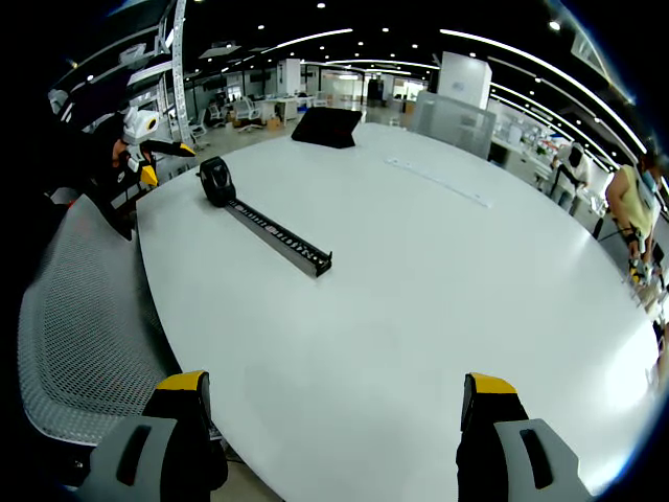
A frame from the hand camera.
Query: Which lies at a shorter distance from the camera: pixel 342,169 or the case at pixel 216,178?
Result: the case at pixel 216,178
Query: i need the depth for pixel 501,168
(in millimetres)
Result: approx. 689 millimetres
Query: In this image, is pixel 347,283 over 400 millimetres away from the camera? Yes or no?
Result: no
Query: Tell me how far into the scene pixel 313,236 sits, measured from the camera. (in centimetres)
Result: approx. 30.3 centimetres
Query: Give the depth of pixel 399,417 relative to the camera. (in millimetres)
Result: approx. 152 millimetres
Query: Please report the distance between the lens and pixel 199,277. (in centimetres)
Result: approx. 24.5 centimetres
